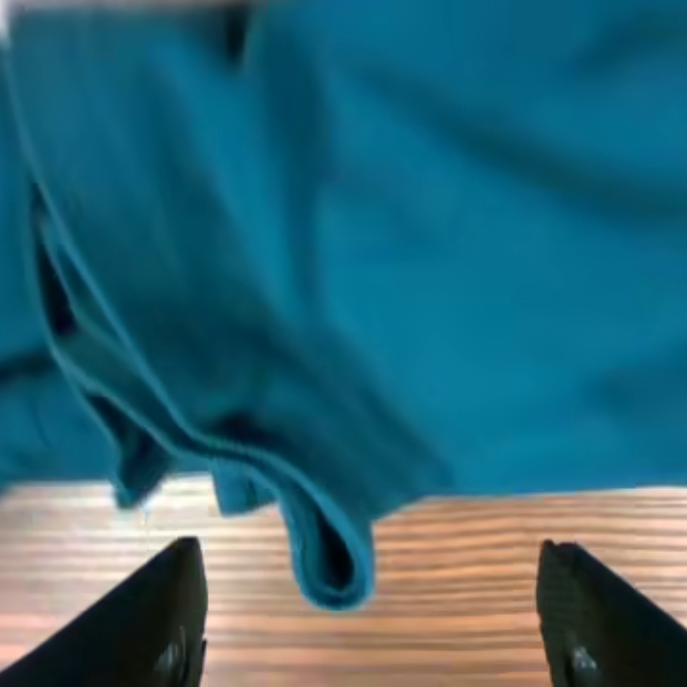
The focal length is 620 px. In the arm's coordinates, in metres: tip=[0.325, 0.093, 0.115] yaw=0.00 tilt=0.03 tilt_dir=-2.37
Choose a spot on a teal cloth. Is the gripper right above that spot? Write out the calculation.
Teal cloth: pixel (350, 254)
Spot straight below the gripper: (393, 330)
Offset right in the image ≈ -0.012 m
Offset up in the image ≈ 0.022 m
Image right, in the arm's axes = (cos(yaw), sin(yaw)) = (cos(0.00), sin(0.00)) = (1.000, 0.000)
Image up, in the arm's axes = (-sin(yaw), cos(yaw)) = (0.000, 1.000)
Move = offset right * image right + offset up * image up = -0.012 * (1.000, 0.000) + 0.022 * (0.000, 1.000) = (-0.012, 0.022) m
Target = tip + move = (0.325, 0.093) + (-0.012, 0.022) = (0.313, 0.115) m
Distance to move = sqrt((-0.012)^2 + 0.022^2) = 0.025 m
Lined up (within 0.02 m)? 0.025 >= 0.02, so no
